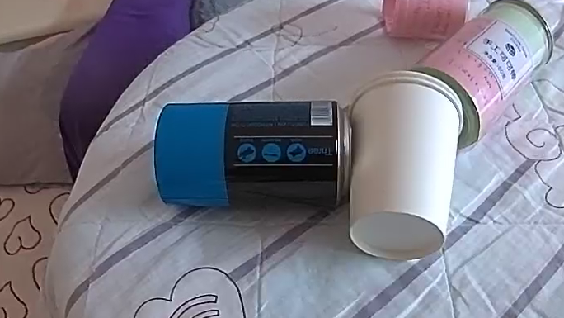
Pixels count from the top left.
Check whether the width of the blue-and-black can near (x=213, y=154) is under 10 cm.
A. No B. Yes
B. Yes
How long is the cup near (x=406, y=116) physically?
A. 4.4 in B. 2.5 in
A. 4.4 in
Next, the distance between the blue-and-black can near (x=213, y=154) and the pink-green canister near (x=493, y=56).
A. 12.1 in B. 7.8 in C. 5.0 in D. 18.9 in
B. 7.8 in
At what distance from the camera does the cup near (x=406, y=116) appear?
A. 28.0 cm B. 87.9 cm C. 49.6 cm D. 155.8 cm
A. 28.0 cm
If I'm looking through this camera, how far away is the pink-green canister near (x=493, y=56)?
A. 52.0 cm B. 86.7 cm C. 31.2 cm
C. 31.2 cm
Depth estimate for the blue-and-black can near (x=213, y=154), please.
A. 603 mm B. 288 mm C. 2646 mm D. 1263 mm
B. 288 mm
